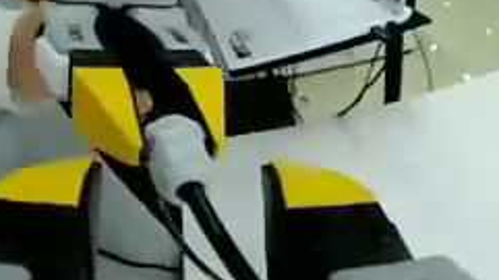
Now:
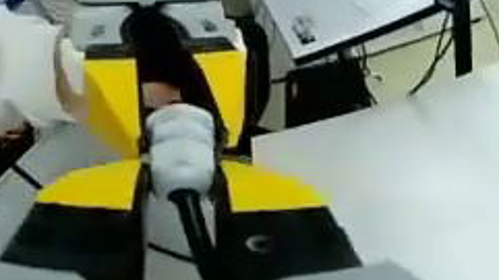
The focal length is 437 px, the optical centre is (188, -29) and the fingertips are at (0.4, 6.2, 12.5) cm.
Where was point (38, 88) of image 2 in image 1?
out of view
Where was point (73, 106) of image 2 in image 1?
[26, 98]
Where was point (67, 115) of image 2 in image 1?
[12, 105]
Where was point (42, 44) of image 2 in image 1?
out of view
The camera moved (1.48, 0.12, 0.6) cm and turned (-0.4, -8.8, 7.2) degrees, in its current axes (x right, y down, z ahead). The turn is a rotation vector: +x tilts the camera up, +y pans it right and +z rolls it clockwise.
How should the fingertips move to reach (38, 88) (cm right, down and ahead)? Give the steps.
Same point in image 1: out of view, so can't triangulate
Depth: about 30.8 cm
Right of the camera: about -11.3 cm
Down from the camera: about 8.8 cm
Offset = (right, down, depth) - fingertips = (-11.3, 8.8, 30.8) - (0.4, 6.2, 12.5) = (-11.7, 2.6, 18.3) cm
Would closing now pinch that exact spot? no
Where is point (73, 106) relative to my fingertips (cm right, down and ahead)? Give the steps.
Same point in image 1: (26, 98)
Lens distortion: too large to triangulate
Depth: about 31.2 cm
Right of the camera: about -8.7 cm
Down from the camera: about 10.3 cm
Offset = (right, down, depth) - fingertips = (-8.7, 10.3, 31.2) - (0.4, 6.2, 12.5) = (-9.1, 4.1, 18.7) cm
Would closing now pinch that exact spot? no
